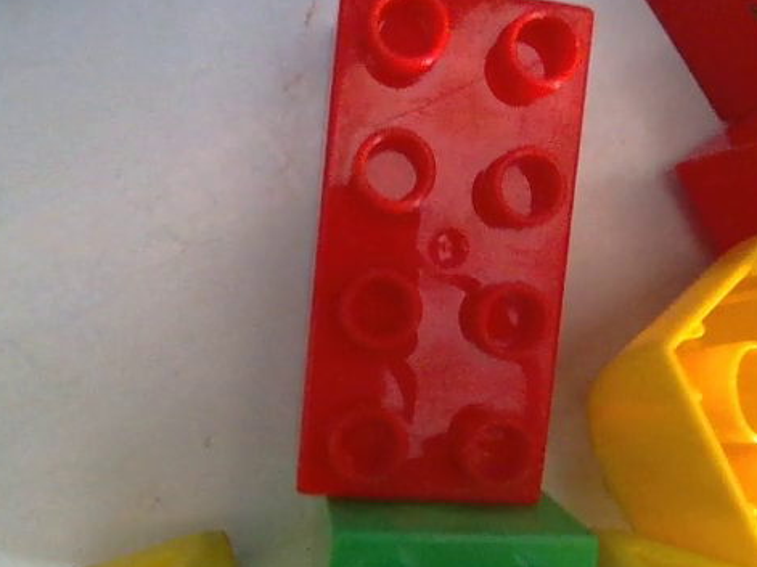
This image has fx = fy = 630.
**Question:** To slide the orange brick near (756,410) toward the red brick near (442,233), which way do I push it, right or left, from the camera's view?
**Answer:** left

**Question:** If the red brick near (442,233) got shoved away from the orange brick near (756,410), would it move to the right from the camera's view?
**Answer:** no

